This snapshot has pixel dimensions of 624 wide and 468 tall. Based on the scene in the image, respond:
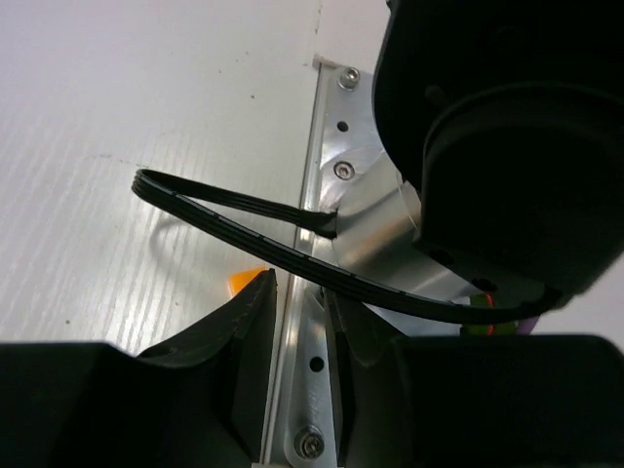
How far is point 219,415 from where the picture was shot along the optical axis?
0.067m

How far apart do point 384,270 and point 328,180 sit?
64mm

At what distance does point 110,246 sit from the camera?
16.2cm

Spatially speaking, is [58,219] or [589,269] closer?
[589,269]

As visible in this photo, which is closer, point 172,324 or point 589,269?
point 589,269

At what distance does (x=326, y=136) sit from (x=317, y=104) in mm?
27

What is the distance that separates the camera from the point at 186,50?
0.203m

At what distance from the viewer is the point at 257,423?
0.107 meters

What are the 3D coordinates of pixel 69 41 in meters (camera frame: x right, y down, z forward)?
(-0.121, -0.095, 0.185)

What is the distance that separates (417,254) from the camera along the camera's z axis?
12.2cm

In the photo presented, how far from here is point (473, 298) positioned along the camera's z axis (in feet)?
0.484

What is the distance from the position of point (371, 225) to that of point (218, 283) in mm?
75

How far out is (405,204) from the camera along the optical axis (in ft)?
0.388

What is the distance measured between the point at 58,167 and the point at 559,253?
0.187 meters

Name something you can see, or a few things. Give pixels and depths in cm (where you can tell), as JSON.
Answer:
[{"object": "metal plate", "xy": [330, 136], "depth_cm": 19.9}, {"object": "cable", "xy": [234, 198]}]

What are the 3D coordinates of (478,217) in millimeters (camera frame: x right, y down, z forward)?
(30, -3, 70)

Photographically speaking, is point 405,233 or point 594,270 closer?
point 594,270

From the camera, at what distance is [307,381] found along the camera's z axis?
0.513 ft
